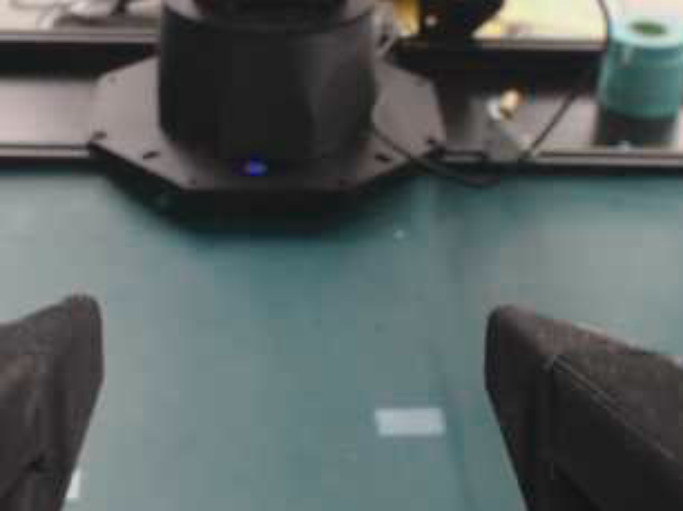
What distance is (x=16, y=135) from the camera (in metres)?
0.854

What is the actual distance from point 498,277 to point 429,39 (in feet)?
0.970

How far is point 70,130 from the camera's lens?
34.01 inches

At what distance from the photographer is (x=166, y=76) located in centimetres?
82.1

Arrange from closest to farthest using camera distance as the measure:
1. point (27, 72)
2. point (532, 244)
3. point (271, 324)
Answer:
point (271, 324) → point (532, 244) → point (27, 72)

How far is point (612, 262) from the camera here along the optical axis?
75.8 centimetres

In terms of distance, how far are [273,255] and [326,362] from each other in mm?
99

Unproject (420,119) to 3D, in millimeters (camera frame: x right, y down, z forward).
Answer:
(48, -82, 860)

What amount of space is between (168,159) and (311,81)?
92mm

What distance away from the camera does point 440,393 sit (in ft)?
2.128

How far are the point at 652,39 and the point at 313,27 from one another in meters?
0.255

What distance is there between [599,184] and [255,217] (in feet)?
0.668

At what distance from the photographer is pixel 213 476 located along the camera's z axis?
59.0 cm

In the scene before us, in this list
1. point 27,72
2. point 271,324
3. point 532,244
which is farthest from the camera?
point 27,72

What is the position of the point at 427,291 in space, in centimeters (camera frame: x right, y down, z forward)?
(4.3, 1.8, 72.3)

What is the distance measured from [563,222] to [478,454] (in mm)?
217

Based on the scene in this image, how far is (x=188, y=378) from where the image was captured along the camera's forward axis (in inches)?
25.51

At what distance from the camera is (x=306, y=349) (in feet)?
2.209

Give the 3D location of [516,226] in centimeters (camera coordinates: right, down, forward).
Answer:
(9.6, -1.6, 78.4)

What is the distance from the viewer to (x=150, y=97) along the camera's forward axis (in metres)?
0.866

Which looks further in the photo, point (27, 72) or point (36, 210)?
point (27, 72)
